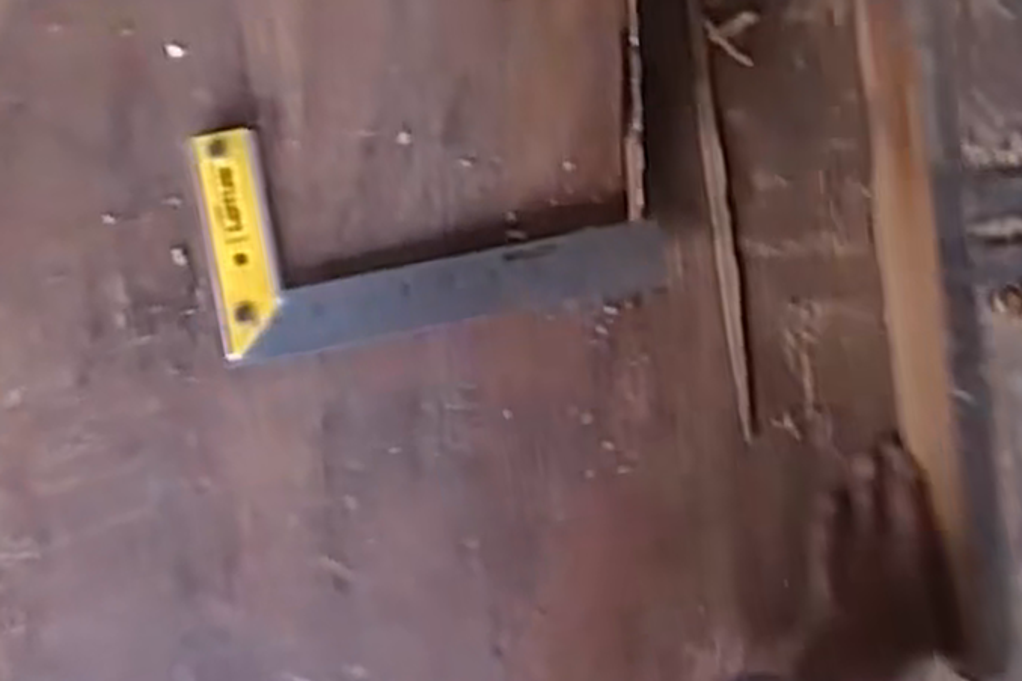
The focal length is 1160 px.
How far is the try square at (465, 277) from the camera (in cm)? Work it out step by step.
Endpoints: (216, 307), (664, 232)
Actual size ≈ 26.0 cm
Size in pixels = √((664 − 216)² + (307 − 232)²) = 454 px
Depth = focal length × actual size / size in pixels = 1160 × 26.0 / 454 = 66.4 cm
